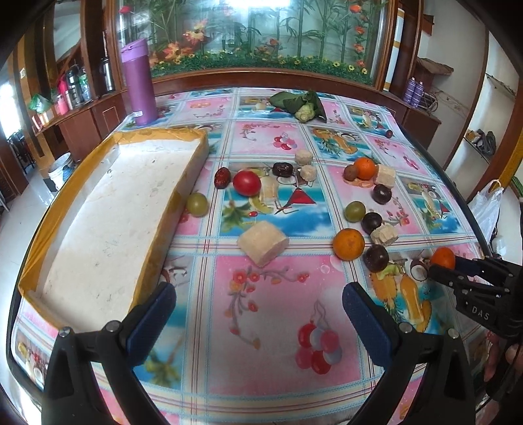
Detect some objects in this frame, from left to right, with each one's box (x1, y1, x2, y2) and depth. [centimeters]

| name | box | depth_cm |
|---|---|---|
| green grape | [186, 192, 209, 217] | 20.3 |
| dried red date | [214, 167, 231, 189] | 23.5 |
| red tomato | [233, 170, 262, 197] | 21.8 |
| beige food chunk | [237, 221, 289, 268] | 16.2 |
| beige food chunk | [295, 149, 313, 166] | 26.2 |
| beige food chunk | [300, 165, 317, 181] | 24.8 |
| green grape | [344, 201, 366, 222] | 20.6 |
| dark purple grape | [361, 212, 383, 235] | 19.9 |
| dark purple grape | [363, 245, 389, 273] | 16.8 |
| beige food chunk | [370, 223, 398, 246] | 17.8 |
| dark purple grape | [372, 184, 392, 205] | 23.0 |
| beige food chunk | [375, 164, 396, 189] | 24.5 |

